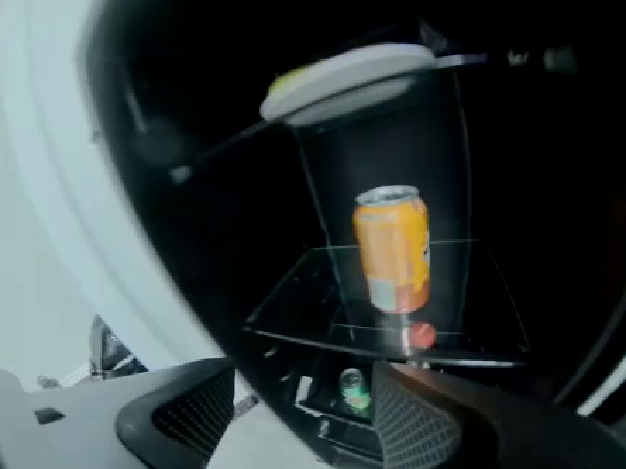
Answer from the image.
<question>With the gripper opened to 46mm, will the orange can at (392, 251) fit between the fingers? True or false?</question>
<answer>False</answer>
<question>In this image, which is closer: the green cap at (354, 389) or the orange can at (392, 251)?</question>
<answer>orange can</answer>
